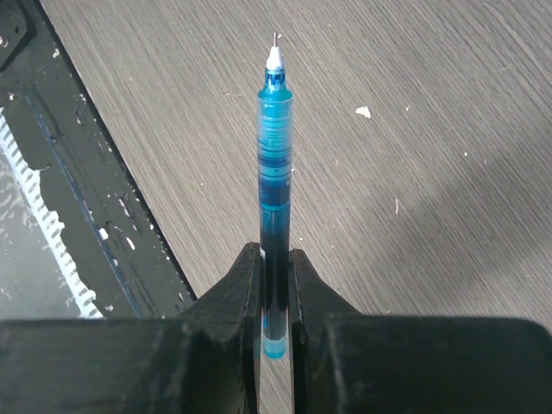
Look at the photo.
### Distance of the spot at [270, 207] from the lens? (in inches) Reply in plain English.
The camera sees the spot at [270, 207] at a depth of 4.3 inches.

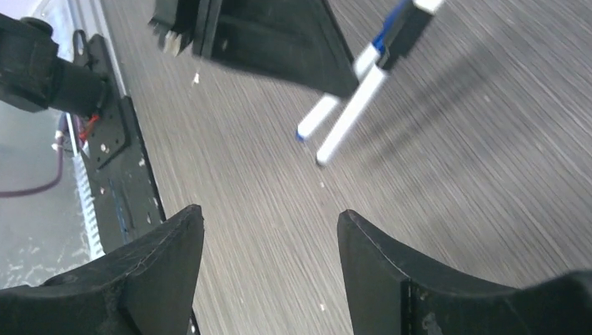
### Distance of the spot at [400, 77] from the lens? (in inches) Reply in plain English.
The camera sees the spot at [400, 77] at a depth of 11.0 inches.

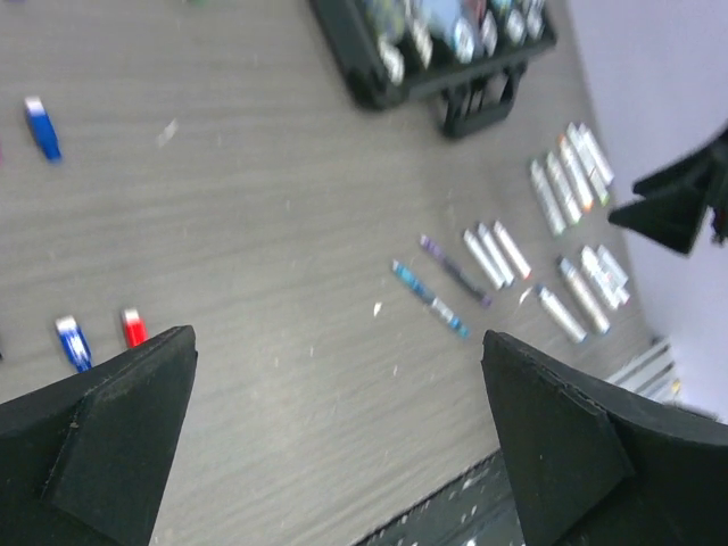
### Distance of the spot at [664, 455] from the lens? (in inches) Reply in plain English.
The camera sees the spot at [664, 455] at a depth of 2.5 inches.

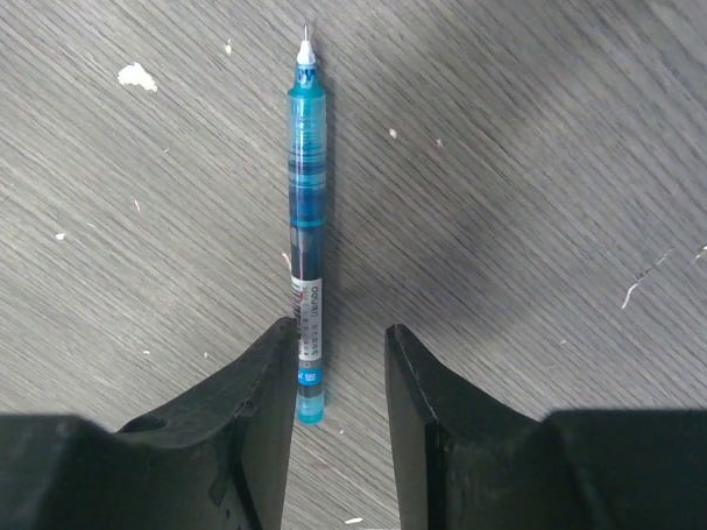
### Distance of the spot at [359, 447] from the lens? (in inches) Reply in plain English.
The camera sees the spot at [359, 447] at a depth of 7.4 inches.

